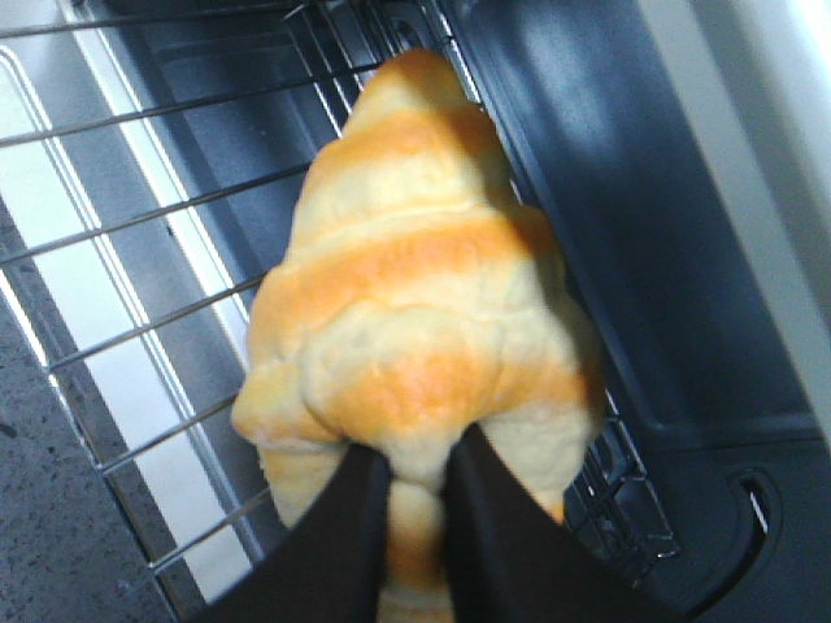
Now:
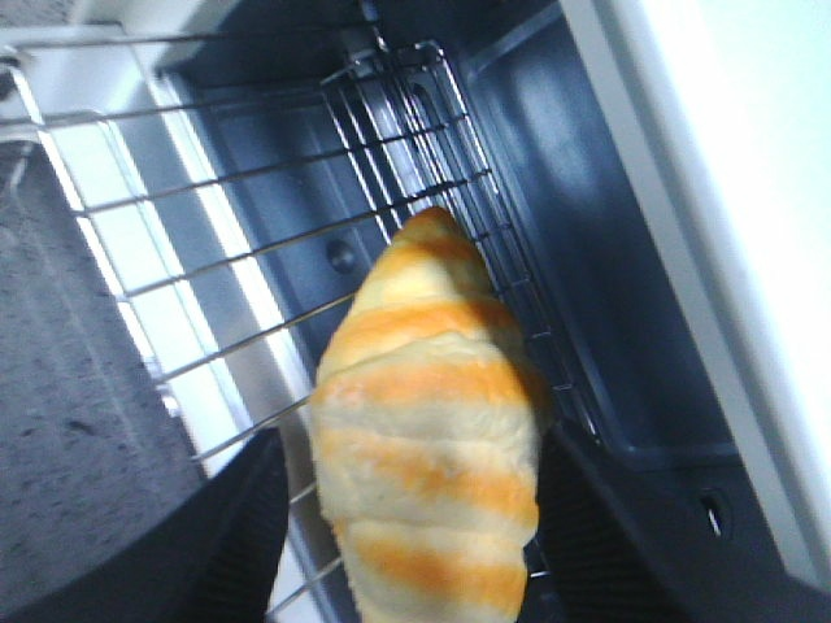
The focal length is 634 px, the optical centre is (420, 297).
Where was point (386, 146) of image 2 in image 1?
[358, 75]
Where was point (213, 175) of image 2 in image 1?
[141, 107]
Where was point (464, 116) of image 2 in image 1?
[450, 38]
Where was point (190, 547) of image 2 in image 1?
on the gripper
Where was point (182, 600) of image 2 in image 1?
on the gripper
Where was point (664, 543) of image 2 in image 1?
on the gripper
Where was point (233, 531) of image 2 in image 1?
on the gripper
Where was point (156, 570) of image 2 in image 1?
on the gripper
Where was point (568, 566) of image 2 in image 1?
on the gripper
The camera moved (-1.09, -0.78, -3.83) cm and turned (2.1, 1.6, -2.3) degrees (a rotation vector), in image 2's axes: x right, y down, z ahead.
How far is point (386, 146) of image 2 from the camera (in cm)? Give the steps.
Same point in image 1: (358, 75)
Lens distortion: small
With the camera's turn undone = (358, 75) rotated by (-2.1, -1.6, 2.3) degrees = (349, 98)
Shift in y = 98 − 146 = -48 px
Pixels from centre = 98 − 297 = -199 px
Depth = (focal length × move down − pixels from centre × move ahead) ÷ shift = (634 × (-0.78) − (-199) × (-3.83)) ÷ (-48) = (-494.52 − 762.17) ÷ (-48) = -1256.69 ÷ (-48) = 26.2 cm
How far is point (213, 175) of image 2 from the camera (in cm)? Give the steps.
Same point in image 1: (141, 107)
Lens distortion: small
With the camera's turn undone = (141, 107) rotated by (-2.1, -1.6, 2.3) degrees = (130, 118)
Shift in x = 130 − 213 = -83 px
Pixels from centre = 130 − 420 = -290 px
Depth = (focal length × move right − pixels from centre × move ahead) ÷ shift = (634 × (-1.09) − (-290) × (-3.83)) ÷ (-83) = (-691.06 − 1110.7) ÷ (-83) = -1801.76 ÷ (-83) = 21.7 cm
